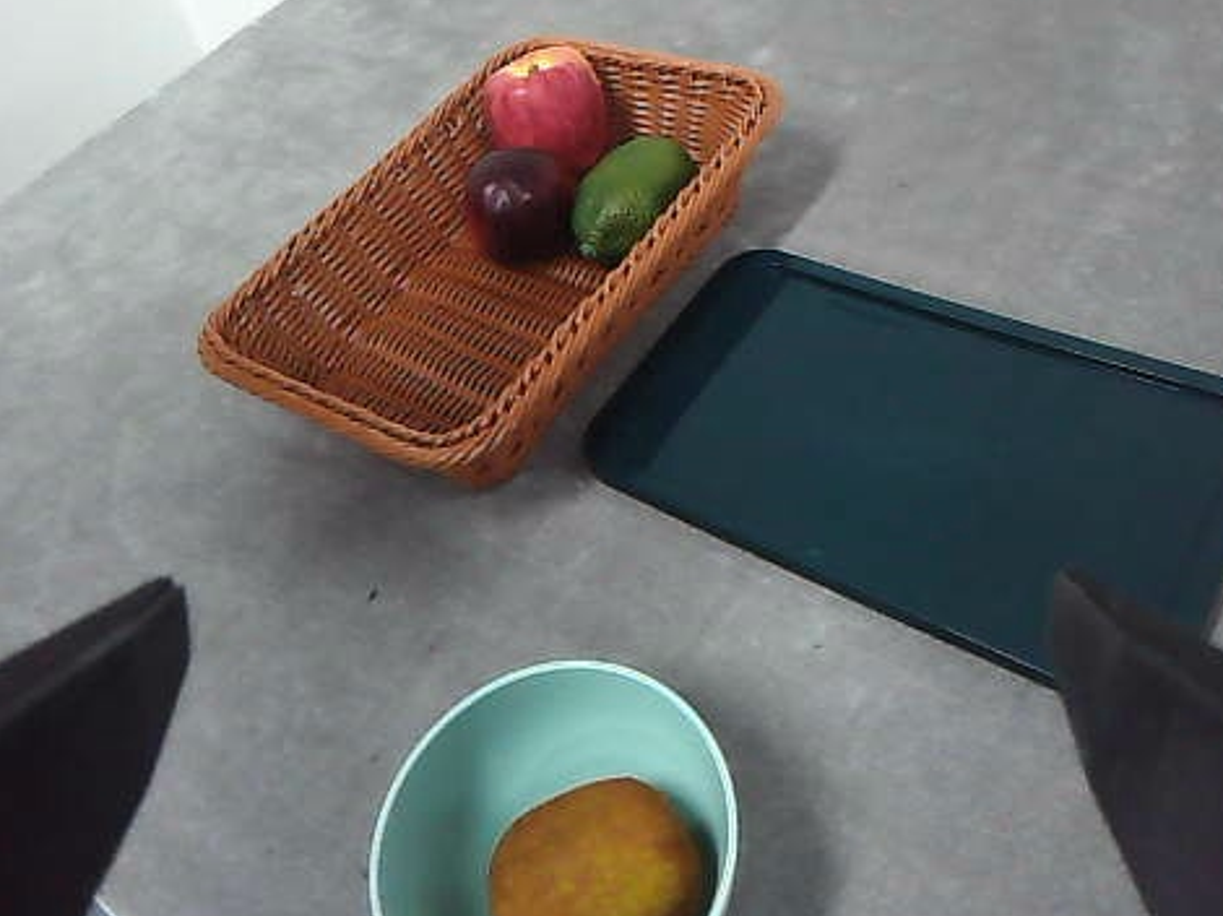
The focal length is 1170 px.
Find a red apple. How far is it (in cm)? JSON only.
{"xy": [552, 105], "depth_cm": 64.0}
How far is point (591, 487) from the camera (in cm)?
54.0
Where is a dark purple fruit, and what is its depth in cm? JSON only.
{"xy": [519, 199], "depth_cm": 60.4}
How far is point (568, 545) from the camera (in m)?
0.520
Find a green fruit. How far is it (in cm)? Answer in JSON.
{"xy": [628, 193], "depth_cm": 59.2}
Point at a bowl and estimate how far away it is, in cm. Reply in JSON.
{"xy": [446, 802], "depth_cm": 42.0}
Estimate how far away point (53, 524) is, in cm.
59.8
